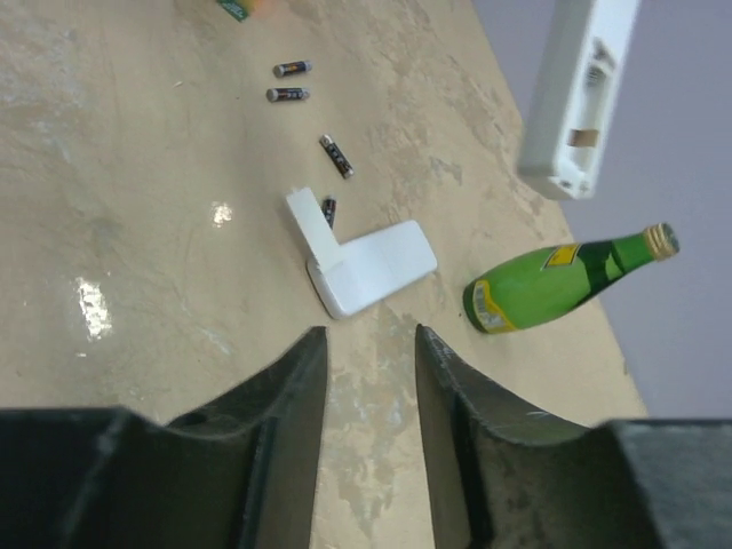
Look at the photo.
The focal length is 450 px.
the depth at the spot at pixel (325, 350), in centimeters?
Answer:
That's 13.8 cm.
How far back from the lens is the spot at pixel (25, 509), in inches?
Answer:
Maybe 1.2 in.
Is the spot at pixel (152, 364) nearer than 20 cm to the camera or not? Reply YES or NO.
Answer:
NO.
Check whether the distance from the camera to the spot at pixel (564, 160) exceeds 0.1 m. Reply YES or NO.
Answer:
YES.
